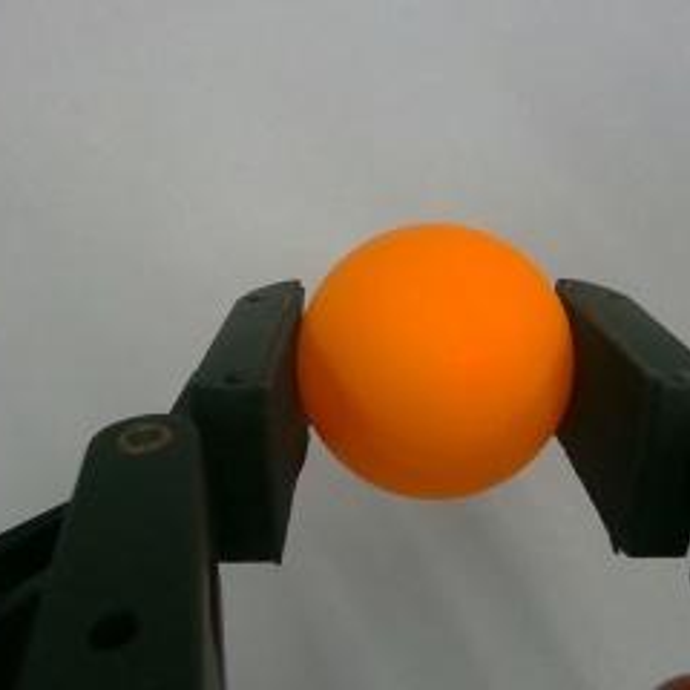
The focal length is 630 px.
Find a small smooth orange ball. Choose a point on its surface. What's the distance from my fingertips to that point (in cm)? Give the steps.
Where the fingertips would meet: pixel (433, 381), depth ≈ 11.2 cm
Small smooth orange ball: pixel (432, 352), depth ≈ 8.7 cm
Forward = object depth - fingertip depth = 8.7 - 11.2 = -2.5 cm
Right of the fingertips ≈ -0.2 cm
Down from the fingertips ≈ -0.5 cm
Straight-line distance = √(forward² + right² + down²) = √((-2.5)² + (-0.2)² + (-0.5)²) = 2.6 cm
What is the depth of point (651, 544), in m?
0.083
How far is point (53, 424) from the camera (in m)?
0.157
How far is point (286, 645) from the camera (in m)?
0.145
